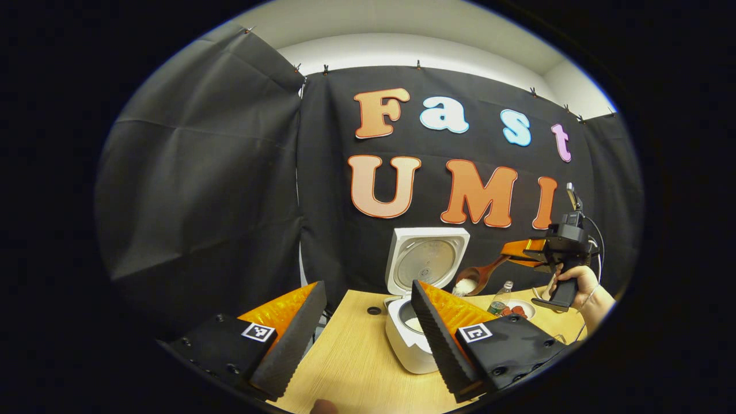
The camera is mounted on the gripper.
Relative to the camera, pixel (338, 213) sits at a depth of 0.92 metres.
A straight line from pixel (389, 105) to pixel (514, 181) would be 0.71 metres long.
Pixel (394, 214) is at a depth of 0.80 metres.
Pixel (309, 116) and pixel (219, 237) sit about 0.78 metres from each other.
Given pixel (219, 237) and pixel (309, 116), the farther one from the lens is pixel (309, 116).
Pixel (389, 105) appears at a camera distance of 0.75 metres.
The distance from the camera to pixel (514, 181) is 0.64 metres.
